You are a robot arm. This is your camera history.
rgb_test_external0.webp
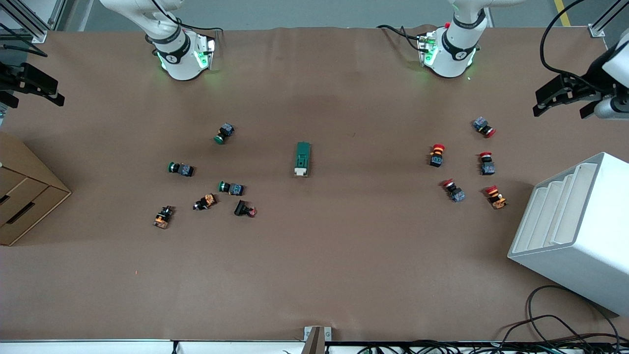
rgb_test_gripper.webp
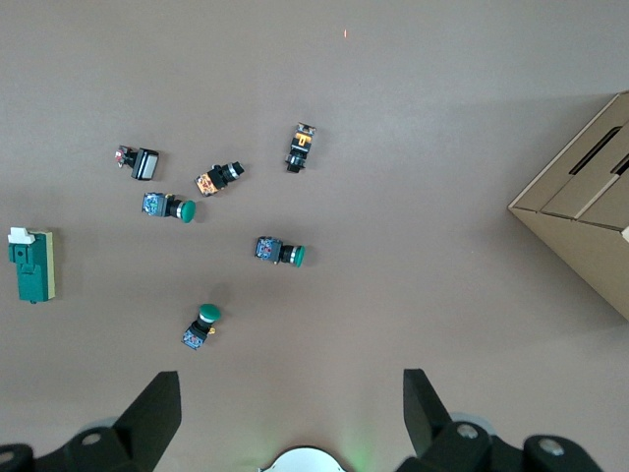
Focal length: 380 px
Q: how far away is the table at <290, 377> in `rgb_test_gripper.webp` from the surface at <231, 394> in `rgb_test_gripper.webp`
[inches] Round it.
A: 5 inches
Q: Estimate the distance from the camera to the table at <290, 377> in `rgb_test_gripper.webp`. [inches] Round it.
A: 28 inches
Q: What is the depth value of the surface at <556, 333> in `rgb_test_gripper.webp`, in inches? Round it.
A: 27 inches
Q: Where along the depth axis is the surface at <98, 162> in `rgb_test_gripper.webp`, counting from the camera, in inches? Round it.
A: 25 inches
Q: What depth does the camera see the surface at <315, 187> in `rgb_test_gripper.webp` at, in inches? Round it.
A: 25 inches
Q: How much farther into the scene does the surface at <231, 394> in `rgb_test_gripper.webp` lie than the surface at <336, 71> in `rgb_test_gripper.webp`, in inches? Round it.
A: 4 inches
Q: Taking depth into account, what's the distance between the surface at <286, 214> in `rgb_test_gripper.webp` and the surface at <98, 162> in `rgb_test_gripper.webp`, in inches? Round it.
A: 13 inches
